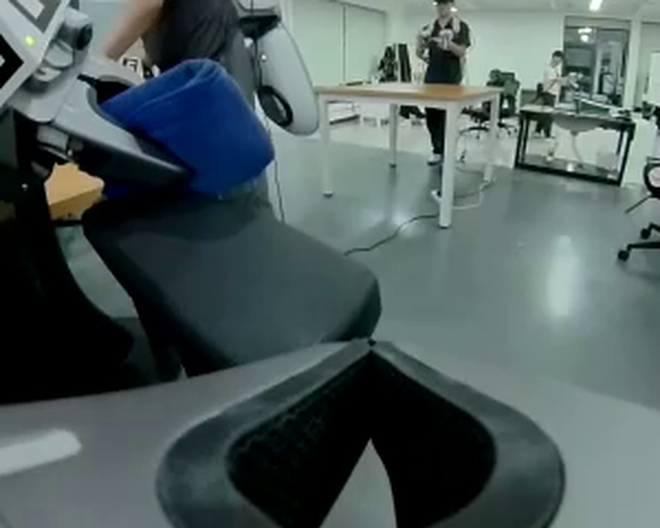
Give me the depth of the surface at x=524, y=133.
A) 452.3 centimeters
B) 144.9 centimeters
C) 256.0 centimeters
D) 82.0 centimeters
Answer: C
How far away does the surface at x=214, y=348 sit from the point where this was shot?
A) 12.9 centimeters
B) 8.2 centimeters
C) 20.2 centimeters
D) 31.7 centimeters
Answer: A
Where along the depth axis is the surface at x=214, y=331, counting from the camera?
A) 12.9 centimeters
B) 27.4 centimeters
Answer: A
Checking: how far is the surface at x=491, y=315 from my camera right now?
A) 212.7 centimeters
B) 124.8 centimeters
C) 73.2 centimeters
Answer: B
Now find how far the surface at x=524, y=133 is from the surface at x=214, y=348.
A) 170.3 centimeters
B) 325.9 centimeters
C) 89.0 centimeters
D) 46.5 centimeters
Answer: B
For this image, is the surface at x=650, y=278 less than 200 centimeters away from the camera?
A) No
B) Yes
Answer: B
